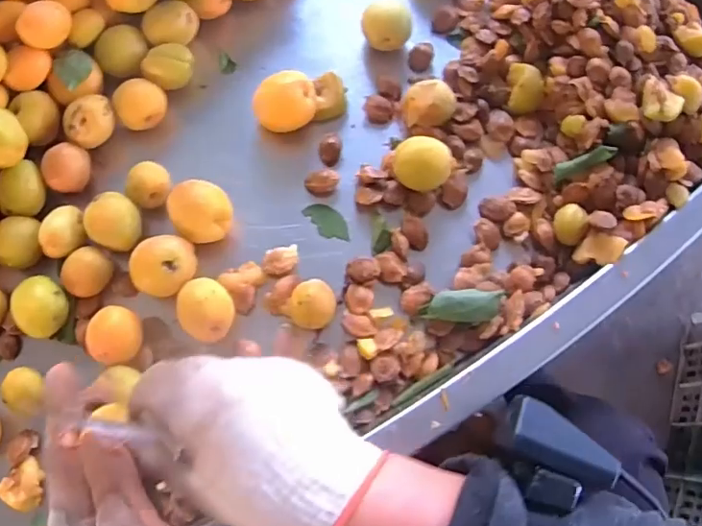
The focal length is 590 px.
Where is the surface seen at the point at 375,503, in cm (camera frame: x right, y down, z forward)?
(1.4, 11.0, 25.8)

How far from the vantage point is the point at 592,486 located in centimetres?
28.0

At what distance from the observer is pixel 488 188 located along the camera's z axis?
46.0 cm

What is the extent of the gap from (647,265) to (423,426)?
0.668 ft

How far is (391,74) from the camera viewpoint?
18.50 inches

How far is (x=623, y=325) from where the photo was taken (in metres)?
0.895

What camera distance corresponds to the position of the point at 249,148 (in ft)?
1.486

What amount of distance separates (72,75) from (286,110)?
0.177 meters

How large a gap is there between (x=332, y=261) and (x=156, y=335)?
139 mm

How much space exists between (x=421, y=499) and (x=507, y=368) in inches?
5.32

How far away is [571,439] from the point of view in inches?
11.13

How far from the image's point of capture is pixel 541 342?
37.5 cm

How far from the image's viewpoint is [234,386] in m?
0.256

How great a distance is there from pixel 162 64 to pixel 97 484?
1.067 ft

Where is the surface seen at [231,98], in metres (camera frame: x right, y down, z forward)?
(-0.094, -0.135, 0.462)

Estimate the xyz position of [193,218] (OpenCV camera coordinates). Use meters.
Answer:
(-0.108, -0.031, 0.397)

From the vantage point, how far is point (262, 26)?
0.492 metres
